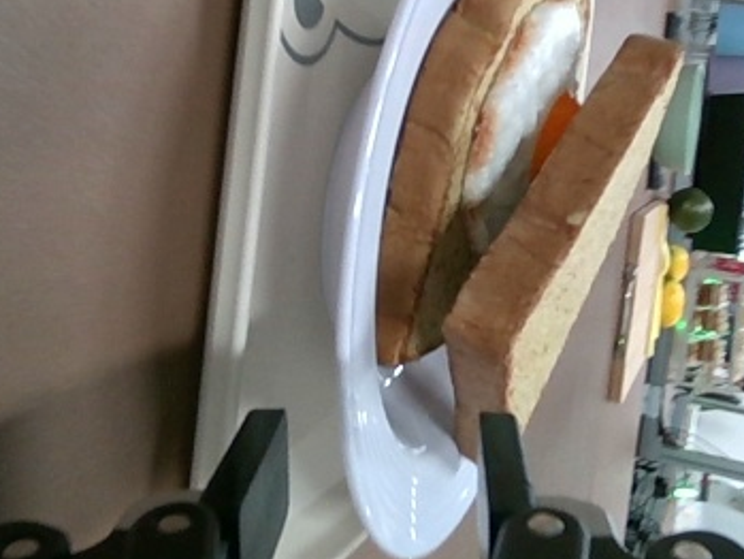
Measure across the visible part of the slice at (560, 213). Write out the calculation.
Actual size ≈ 14.2 cm
Endpoints: (456, 436), (644, 36)
Apparent size = sqrt((644 - 456)^2 + (436 - 36)^2) = 442 px
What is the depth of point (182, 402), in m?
0.20
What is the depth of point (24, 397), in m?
0.15
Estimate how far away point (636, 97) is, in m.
0.26
